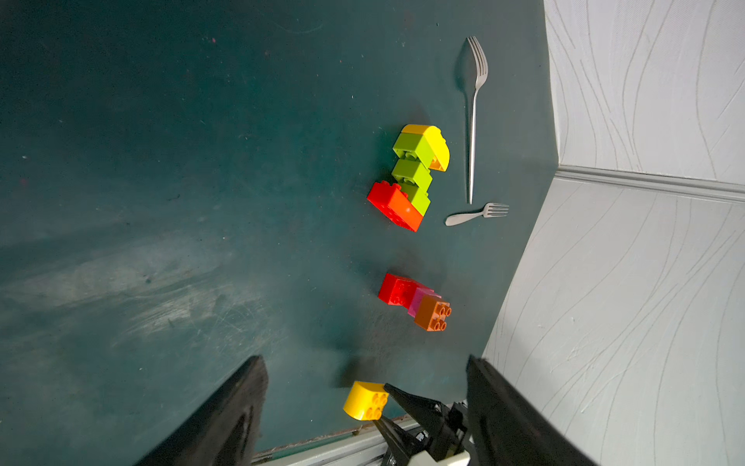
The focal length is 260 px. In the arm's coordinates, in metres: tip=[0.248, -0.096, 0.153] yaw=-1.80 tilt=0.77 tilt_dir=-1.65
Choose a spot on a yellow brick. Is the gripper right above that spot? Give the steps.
Yellow brick: at (366, 400)
Where the gripper would land: (233, 244)
Offset right in the picture ≈ 0.101 m
Offset up in the picture ≈ -0.213 m
Picture right, in the arm's axes = (cos(yaw), sin(yaw)) = (cos(-1.80), sin(-1.80)) = (-0.227, -0.974)
Picture up, in the arm's axes = (-sin(yaw), cos(yaw)) = (0.974, -0.227)
Move = offset right × picture right + offset up × picture up = 0.101 × (-0.227, -0.974) + (-0.213) × (0.974, -0.227) = (-0.230, -0.050) m
Goal = tip + move = (0.248, -0.096) + (-0.230, -0.050) = (0.018, -0.146) m
Distance to move = √((-0.230)² + (-0.050)²) = 0.235 m
Lined up (within 0.02 m)? 0.235 ≥ 0.02, so no
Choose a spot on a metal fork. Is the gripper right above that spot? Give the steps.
Metal fork: at (482, 66)
Where the gripper would land: (233, 244)
Offset right in the picture ≈ 0.321 m
Offset up in the picture ≈ 0.138 m
Picture right, in the arm's axes = (cos(yaw), sin(yaw)) = (cos(-1.80), sin(-1.80)) = (-0.227, -0.974)
Picture up, in the arm's axes = (-sin(yaw), cos(yaw)) = (0.974, -0.227)
Move = offset right × picture right + offset up × picture up = 0.321 × (-0.227, -0.974) + 0.138 × (0.974, -0.227) = (0.062, -0.344) m
Goal = tip + move = (0.248, -0.096) + (0.062, -0.344) = (0.310, -0.440) m
Distance to move = √(0.062² + (-0.344)²) = 0.350 m
Lined up (within 0.02 m)? 0.350 ≥ 0.02, so no
